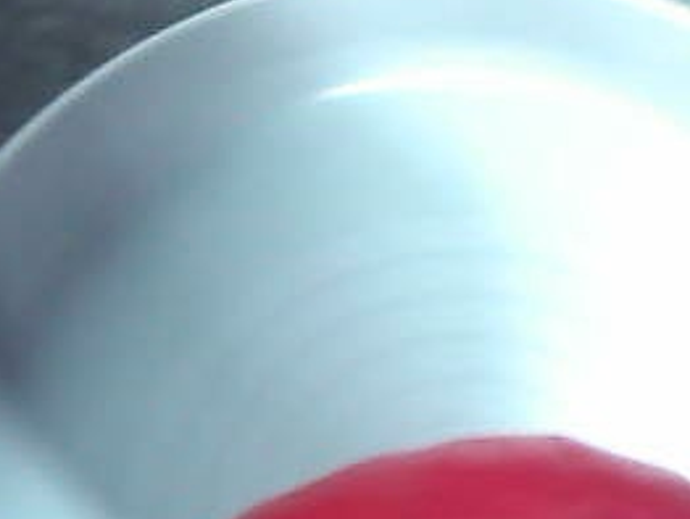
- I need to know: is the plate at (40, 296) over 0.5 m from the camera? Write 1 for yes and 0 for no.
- 0
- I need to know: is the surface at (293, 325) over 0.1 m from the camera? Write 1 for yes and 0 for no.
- 1
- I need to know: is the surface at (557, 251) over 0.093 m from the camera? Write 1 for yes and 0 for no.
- 1
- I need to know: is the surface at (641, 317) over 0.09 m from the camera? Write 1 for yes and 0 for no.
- 1
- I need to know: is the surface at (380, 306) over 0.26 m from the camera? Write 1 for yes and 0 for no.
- 0
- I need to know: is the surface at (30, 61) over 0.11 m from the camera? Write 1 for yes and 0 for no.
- 1
